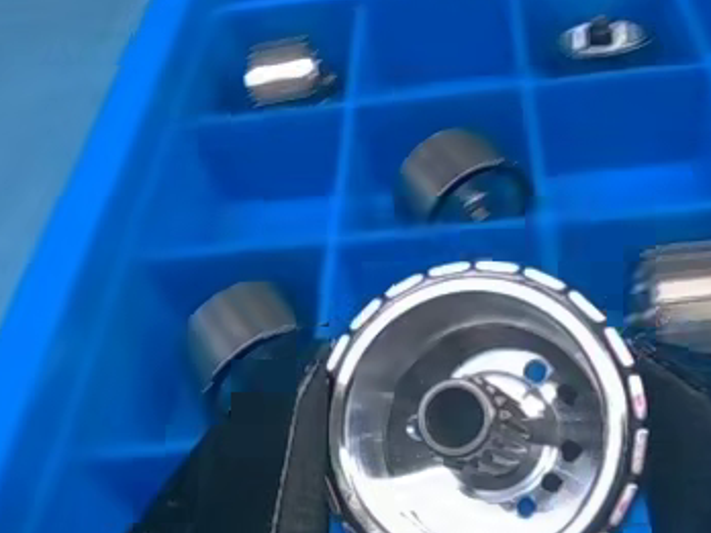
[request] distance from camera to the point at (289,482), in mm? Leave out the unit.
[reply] 71
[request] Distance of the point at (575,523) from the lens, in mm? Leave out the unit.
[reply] 87
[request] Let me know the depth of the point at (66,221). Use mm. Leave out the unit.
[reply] 188
